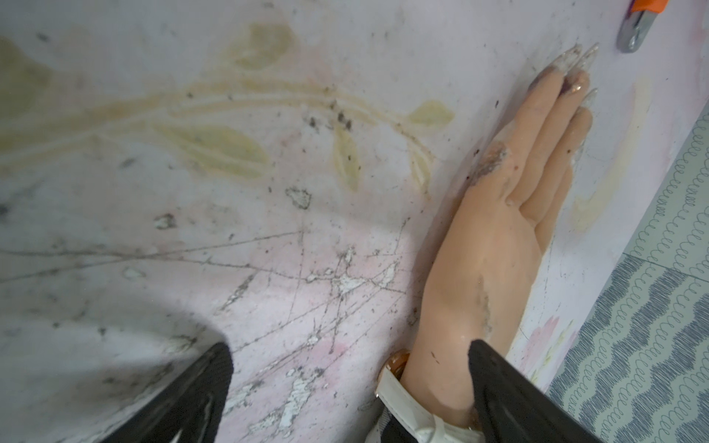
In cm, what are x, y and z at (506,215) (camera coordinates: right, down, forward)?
(7.9, 0.0, 12.5)

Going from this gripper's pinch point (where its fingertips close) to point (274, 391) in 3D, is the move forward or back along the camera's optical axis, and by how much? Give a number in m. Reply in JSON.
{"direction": "forward", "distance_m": 0.018}

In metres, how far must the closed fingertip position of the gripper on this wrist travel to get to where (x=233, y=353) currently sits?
0.045

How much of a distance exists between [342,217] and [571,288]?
1.357ft

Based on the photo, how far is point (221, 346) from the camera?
3.58 inches

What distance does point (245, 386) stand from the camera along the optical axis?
0.104 metres

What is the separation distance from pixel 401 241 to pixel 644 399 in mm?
715

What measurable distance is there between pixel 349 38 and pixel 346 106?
0.019 m

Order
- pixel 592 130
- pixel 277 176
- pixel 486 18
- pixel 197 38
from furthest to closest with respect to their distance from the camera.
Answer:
pixel 592 130, pixel 486 18, pixel 277 176, pixel 197 38

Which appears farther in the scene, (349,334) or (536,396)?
(349,334)

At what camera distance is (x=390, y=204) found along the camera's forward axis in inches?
4.48

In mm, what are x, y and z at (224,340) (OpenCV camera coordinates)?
(-46, 43, 92)

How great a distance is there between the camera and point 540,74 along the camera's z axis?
12.8 centimetres

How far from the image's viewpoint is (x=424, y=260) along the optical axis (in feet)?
0.465

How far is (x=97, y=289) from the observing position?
0.067 meters

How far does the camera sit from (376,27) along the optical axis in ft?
0.276

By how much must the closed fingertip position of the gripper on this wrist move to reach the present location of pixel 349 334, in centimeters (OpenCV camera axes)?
(0.0, 0.6, 3.2)

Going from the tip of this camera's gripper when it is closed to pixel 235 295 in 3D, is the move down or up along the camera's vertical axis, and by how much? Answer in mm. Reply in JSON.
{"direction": "up", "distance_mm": 24}

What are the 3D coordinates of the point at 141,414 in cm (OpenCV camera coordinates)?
(-5.3, 4.8, 6.4)

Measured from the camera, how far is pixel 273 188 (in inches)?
3.28

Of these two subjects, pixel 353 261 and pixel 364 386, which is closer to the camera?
pixel 353 261

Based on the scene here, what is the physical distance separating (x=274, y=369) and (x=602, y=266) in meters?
0.544

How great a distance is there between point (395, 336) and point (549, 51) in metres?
0.179

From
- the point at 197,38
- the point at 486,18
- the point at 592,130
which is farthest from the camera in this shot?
the point at 592,130

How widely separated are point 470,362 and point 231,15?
130 millimetres

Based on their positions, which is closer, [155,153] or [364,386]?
[155,153]

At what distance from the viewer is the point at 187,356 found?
86mm
